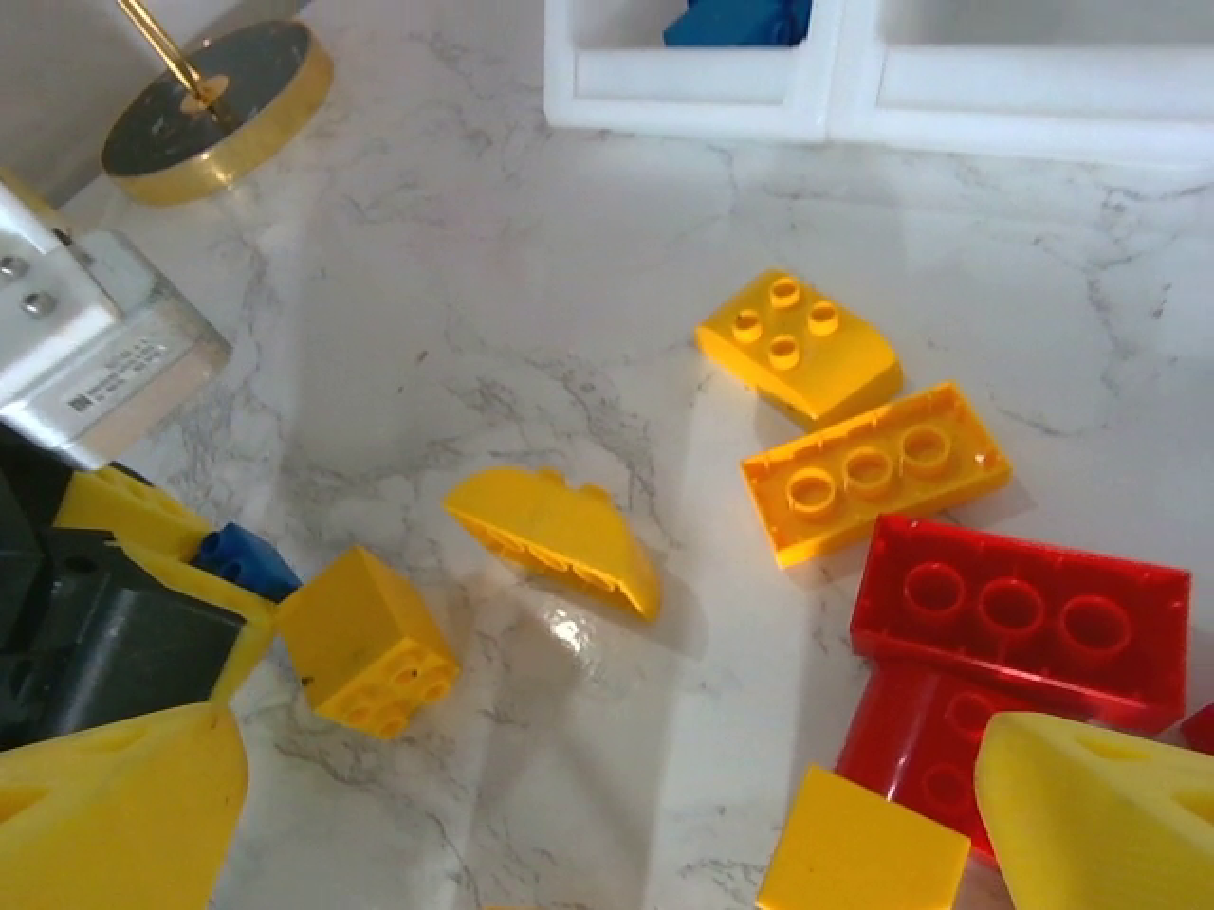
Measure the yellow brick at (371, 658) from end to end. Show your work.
Real size ≈ 4.8 cm
Endpoints: (312, 582), (413, 712)
Apparent size = √((413 − 312)² + (712 − 582)²) = 165 px
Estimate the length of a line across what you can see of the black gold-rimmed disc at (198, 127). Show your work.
Real size ≈ 14.4 cm
Endpoints: (118, 183), (318, 45)
Apparent size = √((318 − 118)² + (183 − 45)²) = 243 px
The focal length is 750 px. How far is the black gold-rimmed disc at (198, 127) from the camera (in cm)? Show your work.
Distance from the camera = focal length × real size ÷ apparent size = 750 × 14.4 ÷ 243 = 44.4 cm
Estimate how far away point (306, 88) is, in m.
0.44
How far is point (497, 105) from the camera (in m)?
0.38
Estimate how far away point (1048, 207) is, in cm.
24.2
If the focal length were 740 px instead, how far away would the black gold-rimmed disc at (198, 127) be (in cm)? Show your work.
Distance from the camera = focal length × real size ÷ apparent size = 740 × 14.4 ÷ 243 = 43.9 cm
